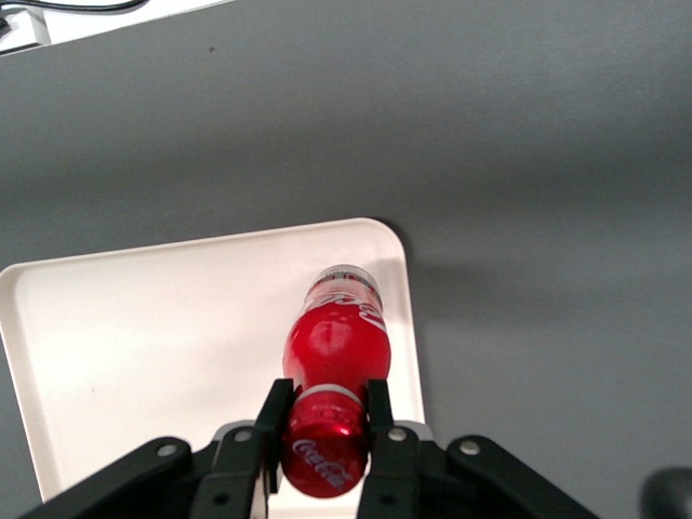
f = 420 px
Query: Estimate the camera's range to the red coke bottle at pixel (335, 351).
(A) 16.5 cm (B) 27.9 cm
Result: (A) 16.5 cm
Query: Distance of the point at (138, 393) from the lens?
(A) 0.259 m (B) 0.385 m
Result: (B) 0.385 m
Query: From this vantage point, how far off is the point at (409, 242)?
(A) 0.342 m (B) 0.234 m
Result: (A) 0.342 m
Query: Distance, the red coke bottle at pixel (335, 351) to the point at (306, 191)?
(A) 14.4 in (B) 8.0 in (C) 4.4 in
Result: (B) 8.0 in
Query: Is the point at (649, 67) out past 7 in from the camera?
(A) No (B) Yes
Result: (B) Yes
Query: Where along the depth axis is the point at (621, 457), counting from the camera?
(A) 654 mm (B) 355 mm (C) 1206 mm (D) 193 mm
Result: (B) 355 mm
